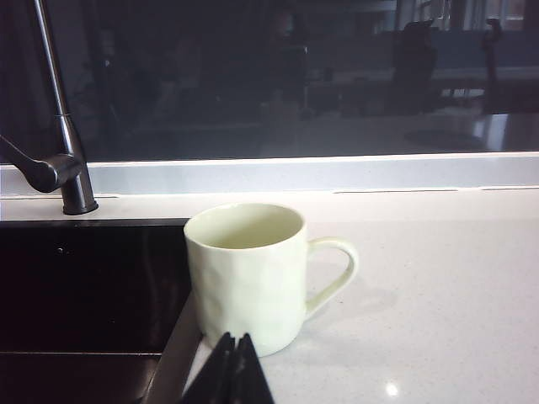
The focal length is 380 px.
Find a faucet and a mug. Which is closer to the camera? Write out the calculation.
Faucet: at (64, 172), depth ≈ 51.8 cm
Mug: at (232, 289), depth ≈ 26.1 cm
Comparison: 26.1 < 51.8
Answer: mug
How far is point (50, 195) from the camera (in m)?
0.63
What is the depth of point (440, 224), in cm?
48.6
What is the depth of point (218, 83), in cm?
59.1
